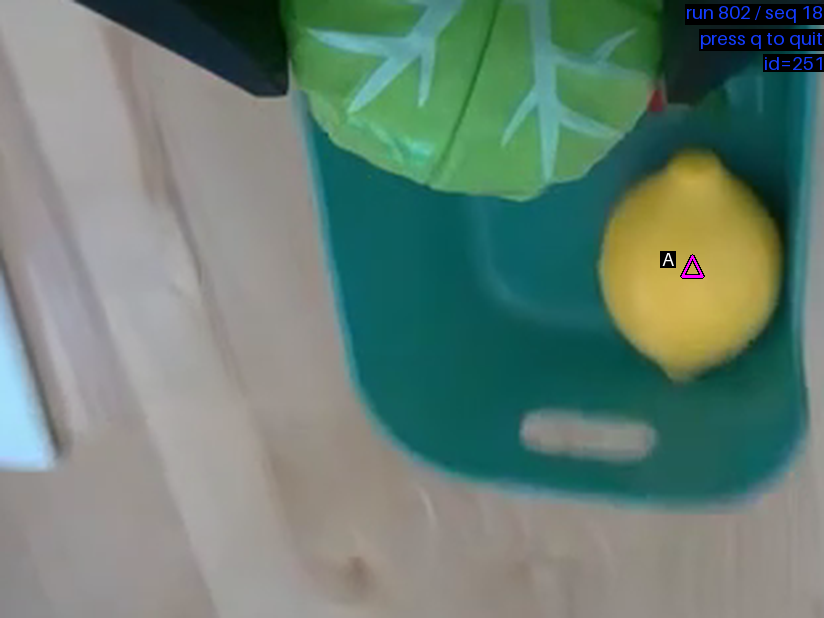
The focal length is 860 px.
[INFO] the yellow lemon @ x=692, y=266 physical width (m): 0.046
